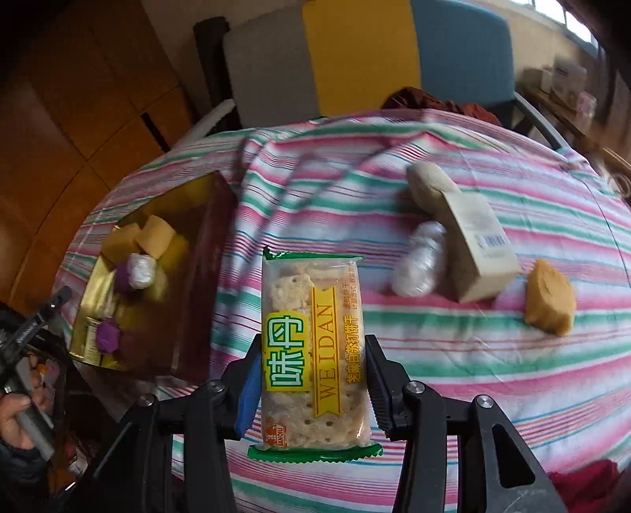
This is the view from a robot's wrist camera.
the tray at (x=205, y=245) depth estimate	23.3 centimeters
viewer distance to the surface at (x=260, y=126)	87.7 centimeters
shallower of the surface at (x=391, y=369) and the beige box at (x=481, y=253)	the surface at (x=391, y=369)
